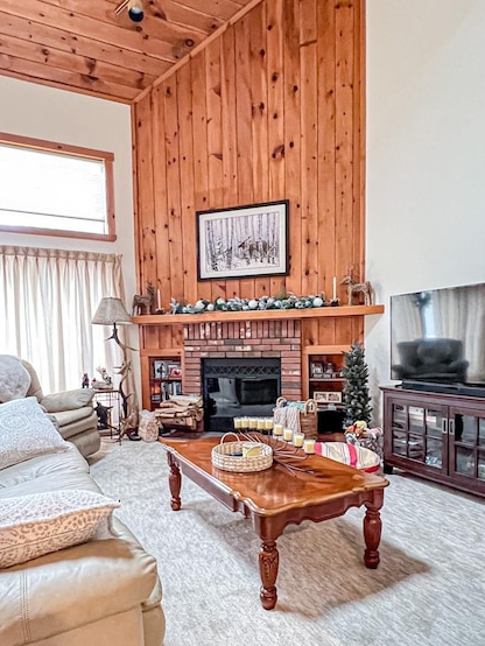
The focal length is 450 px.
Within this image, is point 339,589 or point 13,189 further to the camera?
point 13,189

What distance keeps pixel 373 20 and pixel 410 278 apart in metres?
2.33

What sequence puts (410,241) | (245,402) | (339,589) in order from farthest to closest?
(245,402) → (410,241) → (339,589)

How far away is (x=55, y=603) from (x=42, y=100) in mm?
5212

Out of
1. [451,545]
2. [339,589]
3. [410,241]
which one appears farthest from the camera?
[410,241]

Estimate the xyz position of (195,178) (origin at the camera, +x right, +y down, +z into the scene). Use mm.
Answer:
(-541, -1562, 5206)

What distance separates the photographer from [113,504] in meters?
1.09

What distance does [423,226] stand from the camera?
155 inches

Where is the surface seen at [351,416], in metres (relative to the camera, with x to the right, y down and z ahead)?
(0.98, 0.87, 4.02)

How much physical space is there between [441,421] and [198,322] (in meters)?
2.67

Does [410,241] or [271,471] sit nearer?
[271,471]

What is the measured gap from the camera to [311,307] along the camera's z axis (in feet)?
14.7

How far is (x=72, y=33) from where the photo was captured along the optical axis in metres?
4.55

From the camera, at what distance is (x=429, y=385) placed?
3.29m

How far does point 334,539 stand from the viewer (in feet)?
7.54

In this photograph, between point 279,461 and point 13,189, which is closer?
point 279,461

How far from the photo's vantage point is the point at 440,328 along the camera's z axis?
3.29 meters

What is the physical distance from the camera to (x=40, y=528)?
0.97 m

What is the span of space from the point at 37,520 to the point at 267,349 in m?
3.82

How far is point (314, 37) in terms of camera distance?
4.75 metres

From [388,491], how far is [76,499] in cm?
254

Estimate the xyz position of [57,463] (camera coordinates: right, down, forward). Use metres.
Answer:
(-0.98, 0.75, 2.26)

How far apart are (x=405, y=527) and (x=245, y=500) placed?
1.21 m
